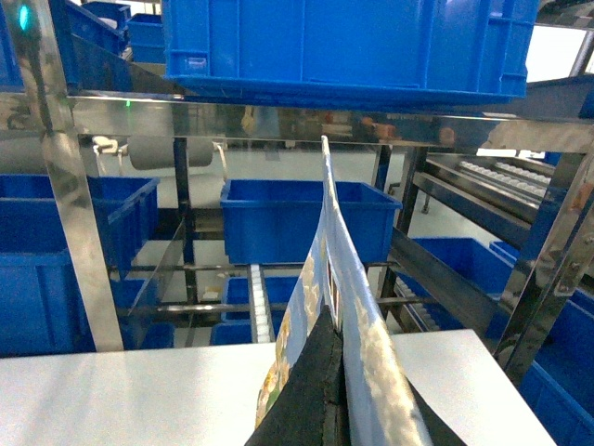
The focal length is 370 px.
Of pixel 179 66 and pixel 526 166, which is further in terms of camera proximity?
pixel 526 166

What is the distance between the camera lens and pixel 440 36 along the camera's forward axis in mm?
380

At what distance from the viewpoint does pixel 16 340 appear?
0.548 m

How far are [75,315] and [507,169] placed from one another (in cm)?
128.1

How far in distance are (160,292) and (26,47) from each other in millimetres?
573

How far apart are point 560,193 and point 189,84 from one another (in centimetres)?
53.8

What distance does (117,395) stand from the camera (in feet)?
1.514

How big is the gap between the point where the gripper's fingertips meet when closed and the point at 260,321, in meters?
0.634

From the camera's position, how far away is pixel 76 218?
0.417 metres

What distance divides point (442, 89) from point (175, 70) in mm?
274

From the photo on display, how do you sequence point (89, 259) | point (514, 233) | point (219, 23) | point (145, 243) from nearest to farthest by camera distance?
point (219, 23) → point (89, 259) → point (514, 233) → point (145, 243)

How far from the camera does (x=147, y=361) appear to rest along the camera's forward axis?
0.504 m

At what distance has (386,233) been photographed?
989 millimetres

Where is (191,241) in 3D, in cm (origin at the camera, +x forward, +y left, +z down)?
(117.2, 35.4, 3.4)

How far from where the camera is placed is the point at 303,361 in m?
0.074

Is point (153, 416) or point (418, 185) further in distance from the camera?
point (418, 185)

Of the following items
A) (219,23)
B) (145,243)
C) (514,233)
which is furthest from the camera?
(145,243)

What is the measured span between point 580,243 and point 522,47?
0.360m

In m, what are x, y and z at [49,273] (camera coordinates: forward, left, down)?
(0.522, 0.359, 0.061)

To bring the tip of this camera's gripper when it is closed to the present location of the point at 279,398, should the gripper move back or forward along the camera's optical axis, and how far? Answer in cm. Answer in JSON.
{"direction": "back", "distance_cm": 3.5}

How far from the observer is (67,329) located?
555 mm

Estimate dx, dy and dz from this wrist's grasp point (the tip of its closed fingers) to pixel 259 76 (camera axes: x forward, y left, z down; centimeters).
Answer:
(27.1, 5.4, -17.7)

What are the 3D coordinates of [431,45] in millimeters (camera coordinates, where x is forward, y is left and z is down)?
(382, -131, -191)

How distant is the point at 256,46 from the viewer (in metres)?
0.362

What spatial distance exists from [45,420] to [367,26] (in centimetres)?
56.1

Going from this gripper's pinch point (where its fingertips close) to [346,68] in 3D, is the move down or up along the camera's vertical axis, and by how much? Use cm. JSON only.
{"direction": "up", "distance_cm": 18.9}
